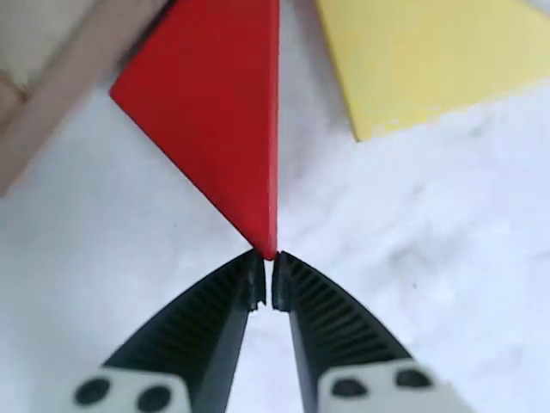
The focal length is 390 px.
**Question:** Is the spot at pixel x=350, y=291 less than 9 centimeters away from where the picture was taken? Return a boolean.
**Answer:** false

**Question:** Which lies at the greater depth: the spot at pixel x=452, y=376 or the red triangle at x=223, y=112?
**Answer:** the spot at pixel x=452, y=376

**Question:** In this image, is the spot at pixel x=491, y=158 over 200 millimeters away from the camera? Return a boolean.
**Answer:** false

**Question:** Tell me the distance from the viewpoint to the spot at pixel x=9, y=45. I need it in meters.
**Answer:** 0.11 meters

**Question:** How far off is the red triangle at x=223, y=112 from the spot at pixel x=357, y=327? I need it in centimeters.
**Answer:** 7 centimeters

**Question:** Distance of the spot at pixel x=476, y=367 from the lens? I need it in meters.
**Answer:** 0.16 meters

